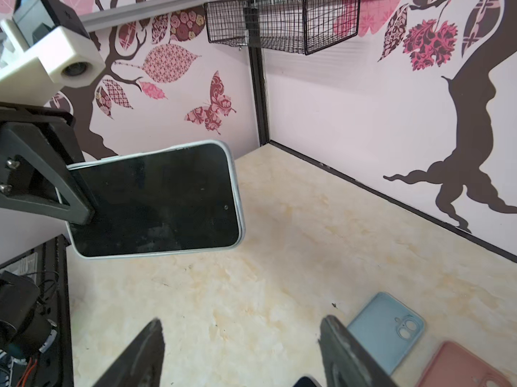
Project the fingertip-to-light blue case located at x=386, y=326 vector onto the approach axis: how long is it? 0.191 m along the approach axis.
Give the lateral move that would center the gripper on the light blue case. 0.223 m to the right to line up with the light blue case.
